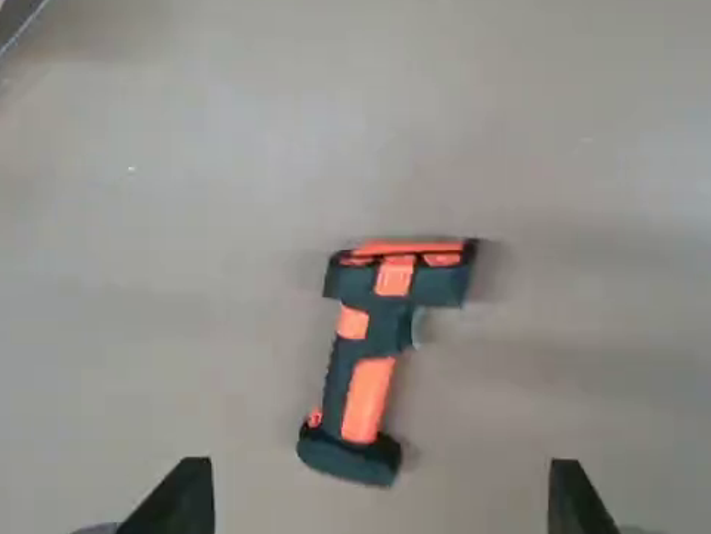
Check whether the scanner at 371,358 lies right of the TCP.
No.
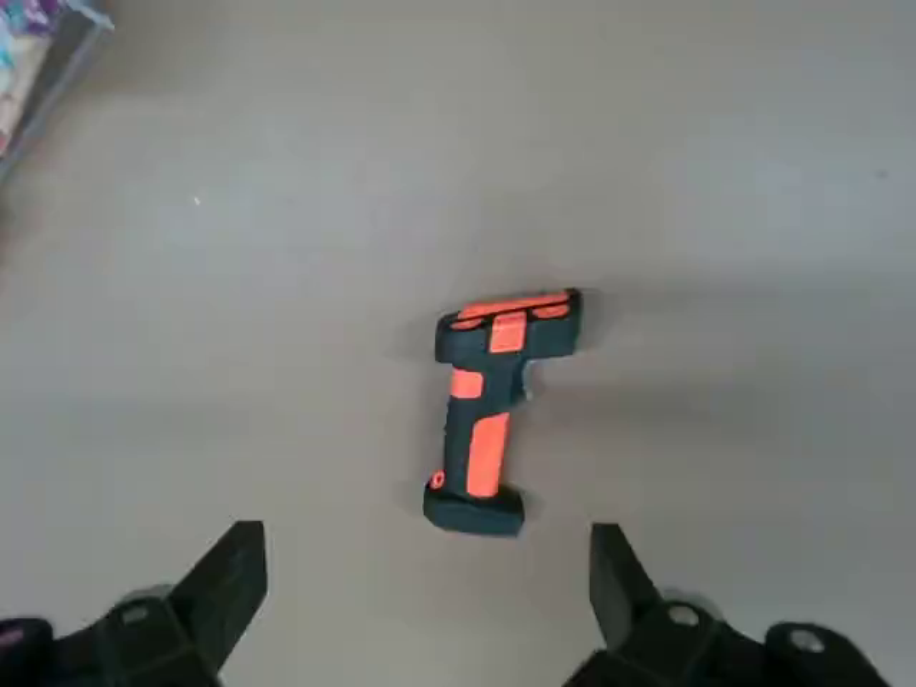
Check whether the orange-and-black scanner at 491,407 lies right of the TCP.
Yes.
